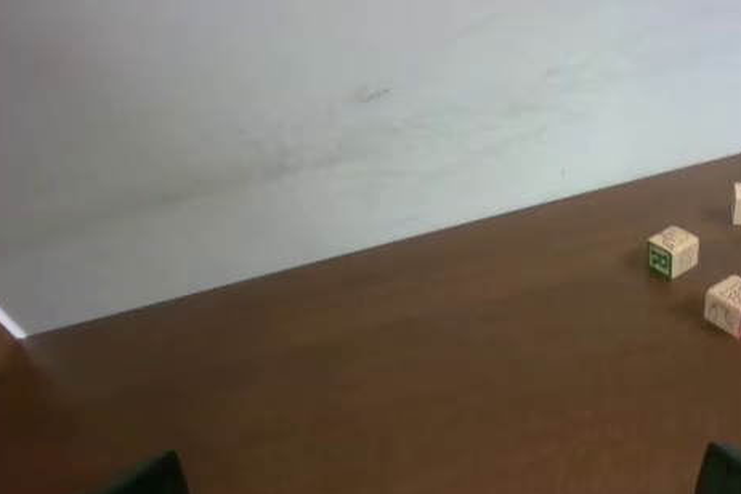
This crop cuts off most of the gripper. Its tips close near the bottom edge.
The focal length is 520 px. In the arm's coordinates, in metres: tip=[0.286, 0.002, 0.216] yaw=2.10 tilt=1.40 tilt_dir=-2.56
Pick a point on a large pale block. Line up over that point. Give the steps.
Large pale block: at (674, 246)
Where the gripper would land: below the picture
Error right in the picture ≈ 0.153 m
Error up in the picture ≈ 0.324 m
Picture right, in the arm's axes = (cos(yaw), sin(yaw)) = (cos(2.10), sin(2.10)) = (-0.505, 0.863)
Picture up, in the arm's axes = (-sin(yaw), cos(yaw)) = (-0.863, -0.505)
Move = error right * picture right + error up * picture up = 0.153 * (-0.505, 0.863) + 0.324 * (-0.863, -0.505) = (-0.357, -0.032) m
New position = tip + move = (0.286, 0.002) + (-0.357, -0.032) = (-0.071, -0.030) m
Distance to move = sqrt((-0.357)^2 + (-0.032)^2) = 0.358 m
Lined up before the move (within 0.02 m)? 0.358 >= 0.02, so no
